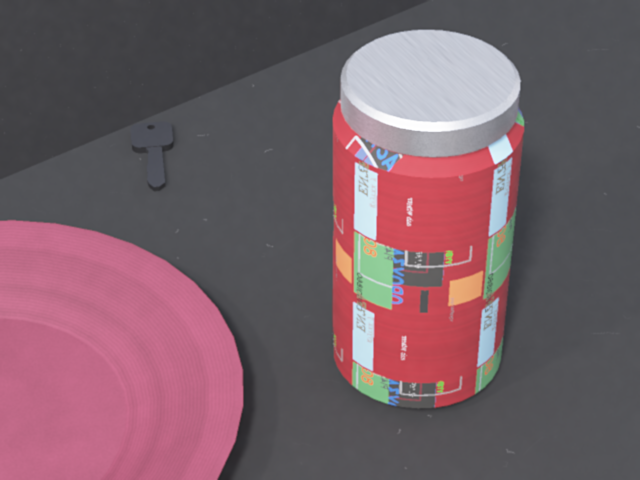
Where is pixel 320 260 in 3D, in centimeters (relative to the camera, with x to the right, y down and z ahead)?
(0.0, 0.9, 67.5)

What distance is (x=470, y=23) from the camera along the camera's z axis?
832 millimetres

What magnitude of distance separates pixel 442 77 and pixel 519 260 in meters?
0.162

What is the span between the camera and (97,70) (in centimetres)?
118.4

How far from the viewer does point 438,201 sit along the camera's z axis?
52.9cm

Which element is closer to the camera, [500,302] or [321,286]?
[500,302]

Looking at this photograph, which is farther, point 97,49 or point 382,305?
point 97,49

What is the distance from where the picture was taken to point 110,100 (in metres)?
1.209

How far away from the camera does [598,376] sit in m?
0.617

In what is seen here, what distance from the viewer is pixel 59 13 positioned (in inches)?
44.60

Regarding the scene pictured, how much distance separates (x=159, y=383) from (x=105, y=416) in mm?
25

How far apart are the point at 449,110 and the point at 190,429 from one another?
0.162 metres

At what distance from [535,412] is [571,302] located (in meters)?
0.070

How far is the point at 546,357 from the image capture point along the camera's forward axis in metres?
0.626

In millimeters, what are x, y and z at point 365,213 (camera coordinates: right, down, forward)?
(17, -10, 544)

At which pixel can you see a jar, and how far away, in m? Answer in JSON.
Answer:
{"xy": [423, 215], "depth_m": 0.533}

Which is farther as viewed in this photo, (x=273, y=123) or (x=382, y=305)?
(x=273, y=123)

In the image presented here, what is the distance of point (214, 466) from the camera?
554 millimetres
